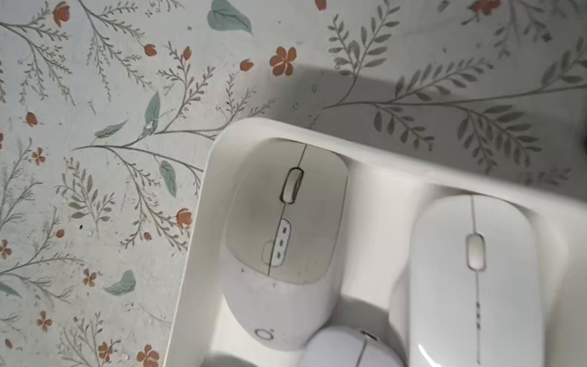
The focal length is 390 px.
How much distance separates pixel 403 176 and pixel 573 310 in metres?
0.093

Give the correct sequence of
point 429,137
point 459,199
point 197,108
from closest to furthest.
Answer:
point 459,199, point 429,137, point 197,108

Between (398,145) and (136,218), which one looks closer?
(398,145)

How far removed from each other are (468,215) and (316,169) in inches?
2.95

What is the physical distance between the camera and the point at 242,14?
24.1 cm

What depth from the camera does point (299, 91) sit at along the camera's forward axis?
0.753 feet

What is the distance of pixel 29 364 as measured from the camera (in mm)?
296

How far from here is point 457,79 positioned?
0.204 meters

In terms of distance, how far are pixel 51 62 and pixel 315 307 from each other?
9.73 inches

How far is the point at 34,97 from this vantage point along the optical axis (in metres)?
0.292

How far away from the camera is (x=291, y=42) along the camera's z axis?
23.1 centimetres

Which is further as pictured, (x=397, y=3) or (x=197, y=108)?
(x=197, y=108)

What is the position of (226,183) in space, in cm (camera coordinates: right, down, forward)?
(-3.6, 0.0, 21.3)

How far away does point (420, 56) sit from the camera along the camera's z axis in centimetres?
20.9

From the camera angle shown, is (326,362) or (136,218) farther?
(136,218)

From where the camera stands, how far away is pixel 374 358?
20.2cm

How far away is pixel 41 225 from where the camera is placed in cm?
29.1

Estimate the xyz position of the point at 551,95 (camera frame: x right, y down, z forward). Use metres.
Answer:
(0.124, -0.039, 0.190)

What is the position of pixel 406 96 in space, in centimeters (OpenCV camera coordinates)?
(6.0, -4.2, 21.1)

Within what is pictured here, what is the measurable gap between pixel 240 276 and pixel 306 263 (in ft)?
0.115

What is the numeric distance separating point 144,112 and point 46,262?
132 millimetres

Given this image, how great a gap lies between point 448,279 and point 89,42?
0.266 meters

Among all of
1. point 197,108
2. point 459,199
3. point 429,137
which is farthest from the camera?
point 197,108
